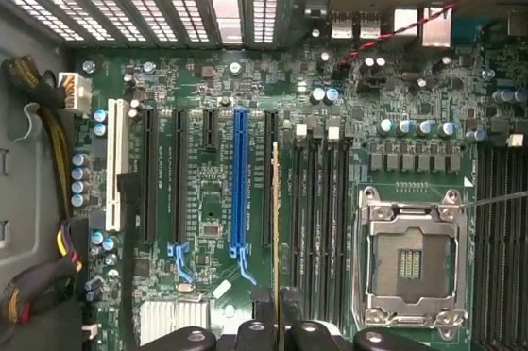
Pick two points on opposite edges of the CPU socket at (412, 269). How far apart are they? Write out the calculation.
Actual size ≈ 8.3 cm
Opposite edges: (412, 203), (412, 326)
Size in pixels = 326 - 203 = 123 px
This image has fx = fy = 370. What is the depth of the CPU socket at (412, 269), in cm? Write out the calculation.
Distance from the camera = focal length * actual size / size in pixels = 370 * 8.3 / 123 = 25.0 cm
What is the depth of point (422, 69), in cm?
25.1
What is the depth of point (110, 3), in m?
0.19
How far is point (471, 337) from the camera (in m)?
0.25
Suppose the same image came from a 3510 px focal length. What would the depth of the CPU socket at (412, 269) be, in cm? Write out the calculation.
Distance from the camera = focal length * actual size / size in pixels = 3510 * 8.3 / 123 = 236.9 cm
